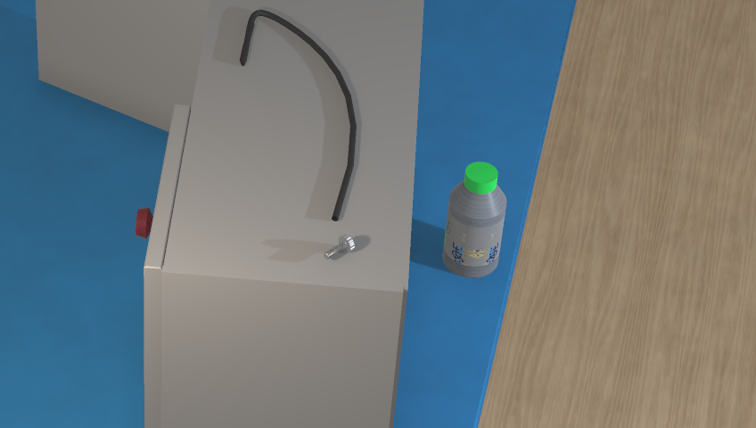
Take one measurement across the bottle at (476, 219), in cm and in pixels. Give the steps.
Physical size ≈ 5.1 cm
Edges: (448, 216), (502, 223)
Apparent size = √((502 − 448)² + (223 − 216)²) = 54 px
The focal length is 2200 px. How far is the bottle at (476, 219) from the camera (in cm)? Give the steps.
Distance from the camera = focal length × physical size ÷ apparent size = 2200 × 5.1 ÷ 54 = 207.8 cm
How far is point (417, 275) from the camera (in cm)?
206.0
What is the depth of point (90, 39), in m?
2.161
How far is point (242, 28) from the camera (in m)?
1.952
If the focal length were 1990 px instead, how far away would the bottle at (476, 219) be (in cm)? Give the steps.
Distance from the camera = focal length × physical size ÷ apparent size = 1990 × 5.1 ÷ 54 = 187.9 cm
